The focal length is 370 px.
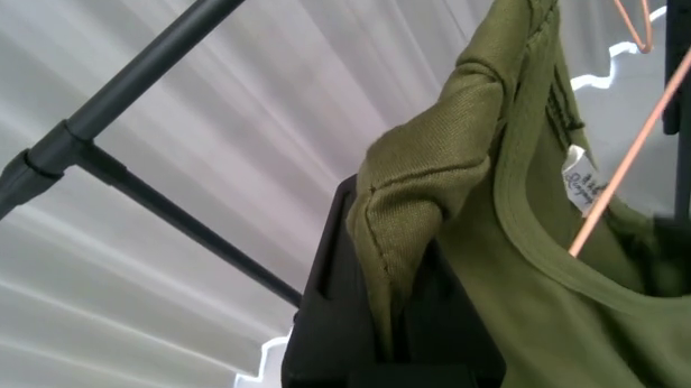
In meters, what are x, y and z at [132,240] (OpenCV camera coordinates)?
(-0.631, 0.139, 1.058)

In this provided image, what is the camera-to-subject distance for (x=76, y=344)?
3.654 ft

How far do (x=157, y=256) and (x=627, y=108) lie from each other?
167.2cm

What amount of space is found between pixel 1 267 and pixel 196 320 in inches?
23.05

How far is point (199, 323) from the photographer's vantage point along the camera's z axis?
130.6cm

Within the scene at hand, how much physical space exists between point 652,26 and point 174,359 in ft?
7.37

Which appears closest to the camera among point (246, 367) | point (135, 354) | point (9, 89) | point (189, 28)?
point (189, 28)

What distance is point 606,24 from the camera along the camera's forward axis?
4.382 feet

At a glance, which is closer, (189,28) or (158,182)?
(189,28)

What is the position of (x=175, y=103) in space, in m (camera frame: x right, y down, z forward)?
(-0.435, -0.231, 0.919)

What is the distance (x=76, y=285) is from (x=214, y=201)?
18.49 inches

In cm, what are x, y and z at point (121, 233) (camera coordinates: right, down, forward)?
(-65.1, 11.6, 103.6)

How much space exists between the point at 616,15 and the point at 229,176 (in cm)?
146.8

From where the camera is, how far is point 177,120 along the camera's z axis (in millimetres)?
942

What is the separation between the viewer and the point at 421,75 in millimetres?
1157

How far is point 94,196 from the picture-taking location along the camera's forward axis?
0.96 m

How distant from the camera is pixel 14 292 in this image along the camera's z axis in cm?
97.2

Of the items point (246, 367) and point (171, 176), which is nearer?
point (171, 176)

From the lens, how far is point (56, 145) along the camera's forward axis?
0.969 ft

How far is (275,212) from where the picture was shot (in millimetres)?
1210

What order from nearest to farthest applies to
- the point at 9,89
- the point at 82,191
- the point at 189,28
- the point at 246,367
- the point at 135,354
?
the point at 189,28 → the point at 9,89 → the point at 82,191 → the point at 135,354 → the point at 246,367

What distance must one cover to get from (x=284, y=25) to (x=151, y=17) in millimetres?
306

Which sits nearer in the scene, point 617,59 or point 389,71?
point 389,71
